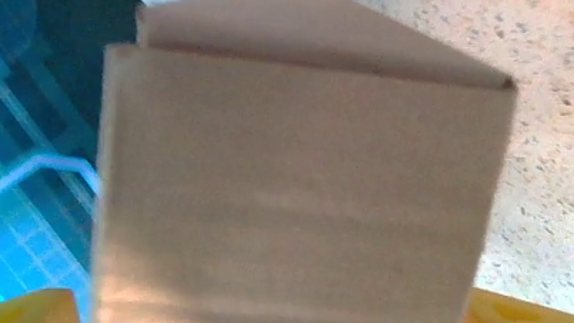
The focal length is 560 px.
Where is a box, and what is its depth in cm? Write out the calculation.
Position in the image: (289, 216)
Endpoints: (97, 215), (485, 227)
Span in pixels = sqrt((485 - 97)^2 + (227 - 215)^2) = 388 px
True span: about 4.5 cm
Depth = focal length * true span / span in pixels = 560 * 4.5 / 388 = 6.5 cm
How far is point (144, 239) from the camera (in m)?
0.066
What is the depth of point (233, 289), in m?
0.068
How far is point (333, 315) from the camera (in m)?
0.068
